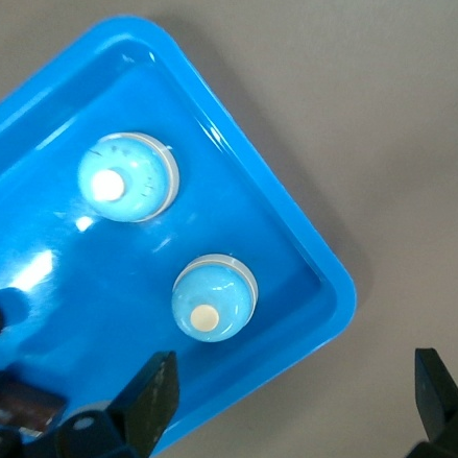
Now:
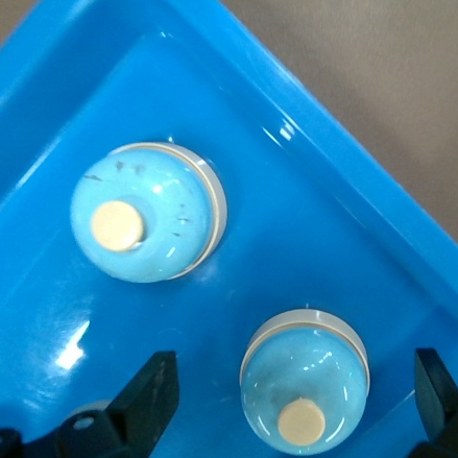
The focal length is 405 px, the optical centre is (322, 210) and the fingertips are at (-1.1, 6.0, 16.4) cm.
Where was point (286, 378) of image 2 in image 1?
[200, 292]
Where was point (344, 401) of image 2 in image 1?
[234, 313]
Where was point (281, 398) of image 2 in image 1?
[194, 302]
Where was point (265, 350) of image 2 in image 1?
[191, 273]
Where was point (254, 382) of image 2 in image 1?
[180, 292]
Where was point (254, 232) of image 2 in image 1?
[195, 199]
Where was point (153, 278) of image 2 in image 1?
[125, 219]
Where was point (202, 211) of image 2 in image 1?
[162, 182]
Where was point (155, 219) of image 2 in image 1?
[132, 184]
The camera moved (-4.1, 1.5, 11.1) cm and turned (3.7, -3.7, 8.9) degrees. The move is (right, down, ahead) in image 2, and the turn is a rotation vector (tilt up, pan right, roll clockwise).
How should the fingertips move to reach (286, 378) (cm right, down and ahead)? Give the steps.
Same point in image 1: (200, 292)
Lens distortion: small
With the camera's turn undone = (200, 292) rotated by (-3.7, 3.7, -8.9) degrees = (242, 334)
Disparity in x = 242 − 286 = -44 px
Pixels from centre = 242 − 322 = -80 px
Depth = (focal length × move right − pixels from centre × move ahead) ÷ disparity = (405 × (-4.1) − (-80) × 11.1) ÷ (-44) = (-1660.5 − (-888)) ÷ (-44) = -772.5 ÷ (-44) = 17.6 cm
Right of the camera = (x − centre x) × depth ÷ focal length = (286 − 322) × 17.6 ÷ 405 = -1.6 cm
Down from the camera = (y − centre y) × depth ÷ focal length = (378 − 210) × 17.6 ÷ 405 = 7.3 cm
From the fingertips = (right, down, depth) − fingertips = (-1.6, 7.3, 17.6) − (-1.1, 6.0, 16.4) = (-0.5, 1.3, 1.2) cm
Between the fingers? maybe
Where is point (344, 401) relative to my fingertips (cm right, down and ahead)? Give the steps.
Same point in image 1: (234, 313)
Lens distortion: small
With the camera's turn undone = (234, 313) rotated by (-3.7, 3.7, -8.9) degrees = (279, 351)
Disparity in x = 279 − 344 = -65 px
Pixels from centre = 279 − 322 = -43 px
Depth = (focal length × move right − pixels from centre × move ahead) ÷ disparity = (405 × (-4.1) − (-43) × 11.1) ÷ (-65) = (-1660.5 − (-477.3)) ÷ (-65) = -1183.2 ÷ (-65) = 18.2 cm
Right of the camera = (x − centre x) × depth ÷ focal length = (344 − 322) × 18.2 ÷ 405 = 1.0 cm
Down from the camera = (y − centre y) × depth ÷ focal length = (401 − 210) × 18.2 ÷ 405 = 8.6 cm
From the fingertips = (right, down, depth) − fingertips = (1.0, 8.6, 18.2) − (-1.1, 6.0, 16.4) = (2.1, 2.6, 1.8) cm
Between the fingers? no
